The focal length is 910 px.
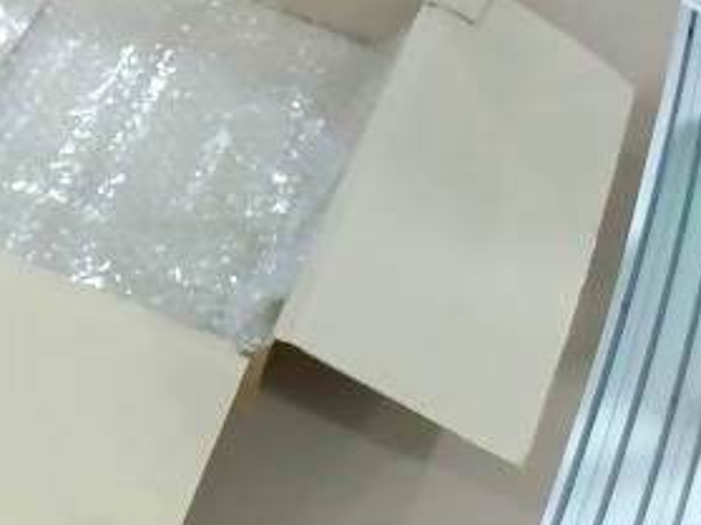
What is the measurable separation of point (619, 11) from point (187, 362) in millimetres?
435

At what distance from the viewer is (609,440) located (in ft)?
2.126

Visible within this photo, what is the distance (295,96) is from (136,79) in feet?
0.308

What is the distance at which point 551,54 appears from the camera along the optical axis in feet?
1.573

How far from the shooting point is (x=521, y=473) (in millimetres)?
469

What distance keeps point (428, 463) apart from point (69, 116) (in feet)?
0.919

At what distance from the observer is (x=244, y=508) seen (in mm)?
434

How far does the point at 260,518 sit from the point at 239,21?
30.3cm

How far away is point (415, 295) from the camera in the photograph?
1.295ft

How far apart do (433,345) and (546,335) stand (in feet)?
0.194

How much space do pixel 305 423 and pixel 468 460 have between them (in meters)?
0.088

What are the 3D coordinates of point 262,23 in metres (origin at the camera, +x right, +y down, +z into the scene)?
(-0.052, -0.150, 0.556)

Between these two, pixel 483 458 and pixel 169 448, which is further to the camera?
pixel 483 458

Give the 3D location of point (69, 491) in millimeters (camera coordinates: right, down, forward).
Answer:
(-117, 94, 357)

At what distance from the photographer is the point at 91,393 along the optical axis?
1.187ft

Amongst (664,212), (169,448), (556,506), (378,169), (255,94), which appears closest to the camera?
(169,448)

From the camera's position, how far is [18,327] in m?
0.363

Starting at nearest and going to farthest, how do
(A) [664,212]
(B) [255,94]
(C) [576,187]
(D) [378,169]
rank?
(D) [378,169] → (C) [576,187] → (B) [255,94] → (A) [664,212]

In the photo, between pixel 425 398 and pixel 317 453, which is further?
pixel 317 453

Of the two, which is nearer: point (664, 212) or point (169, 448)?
point (169, 448)

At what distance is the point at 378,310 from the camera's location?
1.264 ft

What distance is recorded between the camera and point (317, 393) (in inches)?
18.39

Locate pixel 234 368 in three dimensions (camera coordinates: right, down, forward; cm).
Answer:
(-4.7, 4.3, 36.5)
